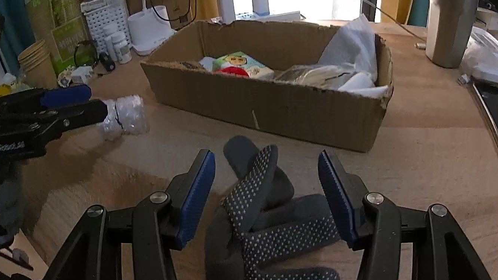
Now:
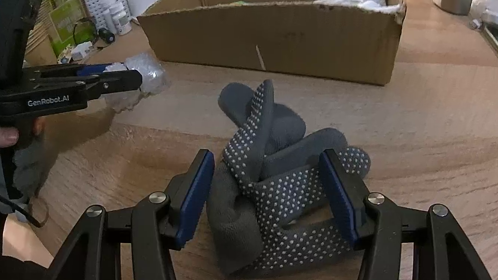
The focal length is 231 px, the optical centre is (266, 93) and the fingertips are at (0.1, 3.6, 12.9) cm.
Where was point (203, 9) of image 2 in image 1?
[205, 72]
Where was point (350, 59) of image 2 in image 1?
[337, 131]
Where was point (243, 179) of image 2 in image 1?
[238, 228]
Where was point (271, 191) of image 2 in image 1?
[257, 241]
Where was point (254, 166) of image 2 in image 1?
[249, 220]
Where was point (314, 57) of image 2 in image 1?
[305, 126]
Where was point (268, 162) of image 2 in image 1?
[260, 218]
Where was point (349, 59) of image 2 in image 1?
[336, 131]
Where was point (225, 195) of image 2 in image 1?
[221, 236]
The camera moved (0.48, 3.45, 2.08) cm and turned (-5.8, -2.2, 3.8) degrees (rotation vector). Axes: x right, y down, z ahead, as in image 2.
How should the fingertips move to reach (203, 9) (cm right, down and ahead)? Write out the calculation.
Same point in image 1: (205, 72)
Lens distortion: too large to triangulate
Depth by eye: about 17.6 cm
Right of the camera: about -5.1 cm
Down from the camera: about -6.9 cm
From the fingertips = (right, down, depth) - fingertips = (-5.1, -6.9, 17.6) - (0.1, 3.6, 12.9) = (-5.2, -10.5, 4.7) cm
Between the fingers? no
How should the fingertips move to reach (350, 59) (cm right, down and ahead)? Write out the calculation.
Same point in image 1: (337, 131)
Lens distortion: too large to triangulate
Depth by eye: about 16.6 cm
Right of the camera: about 6.4 cm
Down from the camera: about -2.6 cm
From the fingertips = (right, down, depth) - fingertips = (6.4, -2.6, 16.6) - (0.1, 3.6, 12.9) = (6.3, -6.2, 3.7) cm
Between the fingers? no
